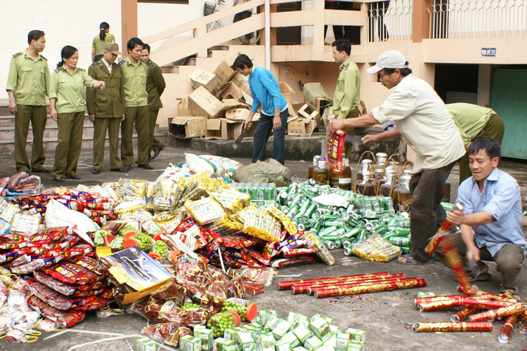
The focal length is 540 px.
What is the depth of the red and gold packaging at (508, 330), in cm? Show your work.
Edges: (515, 314), (501, 342)
Actual size ≈ 20.1 cm
Size in the image = √((515 − 501)² + (342 − 314)²) = 31 px
Depth = focal length × actual size / size in the image = 540 × 20.1 / 31 = 350.1 cm
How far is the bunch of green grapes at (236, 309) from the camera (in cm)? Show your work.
Edges: (222, 303), (245, 314)
Actual size ≈ 17.6 cm
Size in the image = √((245 − 222)² + (314 − 303)²) = 25 px
Depth = focal length × actual size / size in the image = 540 × 17.6 / 25 = 380.2 cm
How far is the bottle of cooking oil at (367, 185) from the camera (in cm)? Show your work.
Edges: (366, 171), (366, 195)
Actual size ≈ 31.7 cm
Size in the image = 195 − 171 = 24 px
Depth = focal length × actual size / size in the image = 540 × 31.7 / 24 = 713.2 cm
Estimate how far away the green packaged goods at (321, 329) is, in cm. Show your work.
Edges: (314, 320), (327, 337)
Actual size ≈ 13.6 cm
Size in the image = √((327 − 314)² + (337 − 320)²) = 21 px
Depth = focal length × actual size / size in the image = 540 × 13.6 / 21 = 349.7 cm
